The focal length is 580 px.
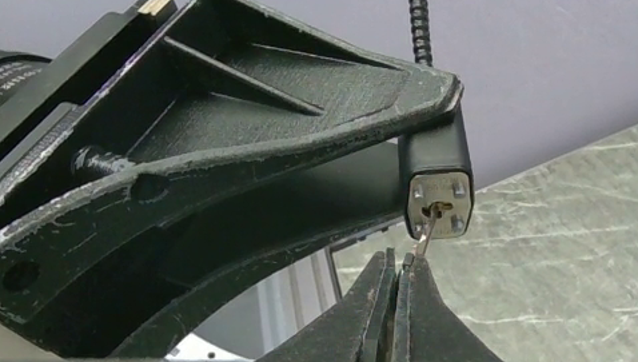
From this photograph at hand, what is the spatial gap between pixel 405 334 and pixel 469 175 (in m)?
0.066

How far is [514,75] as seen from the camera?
627 millimetres

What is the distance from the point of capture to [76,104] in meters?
0.169

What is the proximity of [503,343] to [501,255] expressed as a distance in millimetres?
107

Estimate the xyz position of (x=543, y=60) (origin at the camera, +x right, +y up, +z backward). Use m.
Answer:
(0.252, 0.135, -0.621)

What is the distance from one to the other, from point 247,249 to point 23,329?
59 millimetres

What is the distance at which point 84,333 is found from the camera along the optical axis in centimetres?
17.5

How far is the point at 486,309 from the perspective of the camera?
0.566 metres

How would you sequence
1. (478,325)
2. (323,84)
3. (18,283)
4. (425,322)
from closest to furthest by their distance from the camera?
(425,322) → (18,283) → (323,84) → (478,325)

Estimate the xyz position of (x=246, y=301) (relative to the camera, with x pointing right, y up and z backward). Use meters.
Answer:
(-0.082, -0.142, -0.703)

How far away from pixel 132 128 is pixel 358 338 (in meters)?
0.101

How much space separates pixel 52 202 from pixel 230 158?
0.128ft

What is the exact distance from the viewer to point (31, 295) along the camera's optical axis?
0.144 m

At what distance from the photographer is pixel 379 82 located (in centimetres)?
15.9

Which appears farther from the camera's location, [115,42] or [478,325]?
[478,325]

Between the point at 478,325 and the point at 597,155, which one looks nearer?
the point at 478,325

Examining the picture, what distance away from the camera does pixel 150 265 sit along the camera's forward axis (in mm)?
182

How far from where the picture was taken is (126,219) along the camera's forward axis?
0.486ft

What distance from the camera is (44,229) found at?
0.455ft

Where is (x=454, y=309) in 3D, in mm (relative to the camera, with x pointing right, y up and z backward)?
(140, -132, -581)

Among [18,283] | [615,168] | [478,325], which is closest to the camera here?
[18,283]

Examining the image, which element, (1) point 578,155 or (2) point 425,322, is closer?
(2) point 425,322

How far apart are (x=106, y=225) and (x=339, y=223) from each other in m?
0.063
